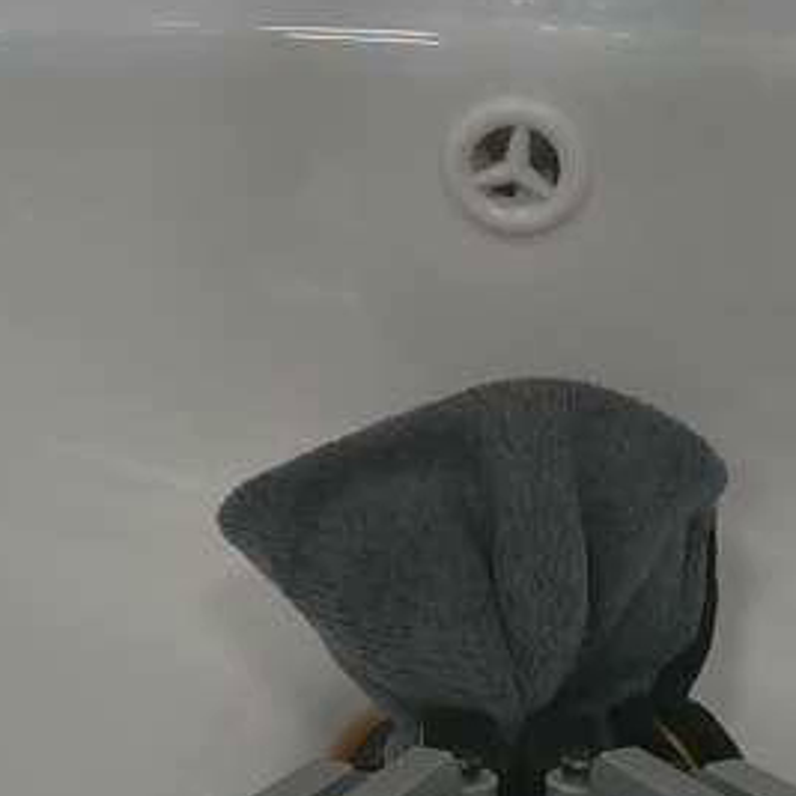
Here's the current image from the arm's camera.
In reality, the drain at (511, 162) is 2.6 cm wide.
